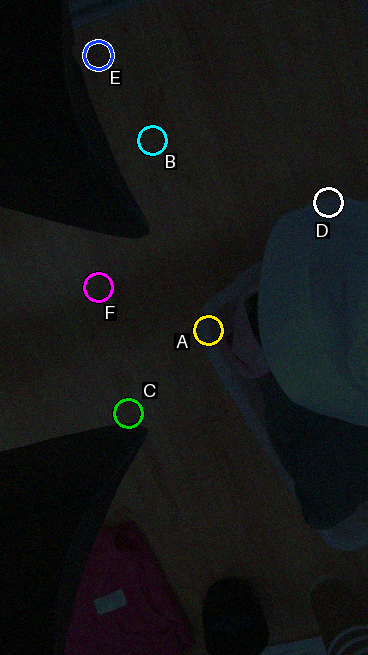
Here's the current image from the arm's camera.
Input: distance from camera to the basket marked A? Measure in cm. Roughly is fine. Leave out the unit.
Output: 34
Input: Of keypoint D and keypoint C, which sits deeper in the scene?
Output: keypoint C
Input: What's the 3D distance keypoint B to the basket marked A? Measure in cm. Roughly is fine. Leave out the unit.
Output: 25
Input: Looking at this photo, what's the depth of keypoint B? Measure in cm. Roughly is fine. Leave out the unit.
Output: 40
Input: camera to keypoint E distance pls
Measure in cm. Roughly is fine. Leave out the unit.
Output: 39
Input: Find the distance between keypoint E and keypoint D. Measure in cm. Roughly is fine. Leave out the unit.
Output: 32
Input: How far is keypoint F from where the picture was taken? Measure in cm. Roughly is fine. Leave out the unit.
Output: 43
